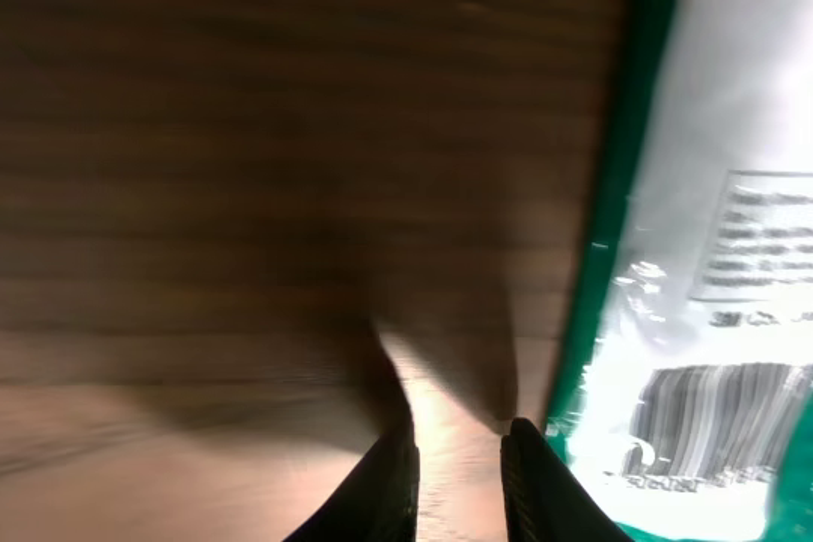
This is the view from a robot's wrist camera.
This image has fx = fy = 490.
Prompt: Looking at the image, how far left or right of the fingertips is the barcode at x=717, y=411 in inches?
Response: right 2.2 inches

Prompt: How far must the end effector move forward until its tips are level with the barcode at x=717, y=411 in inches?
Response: 0.3 inches

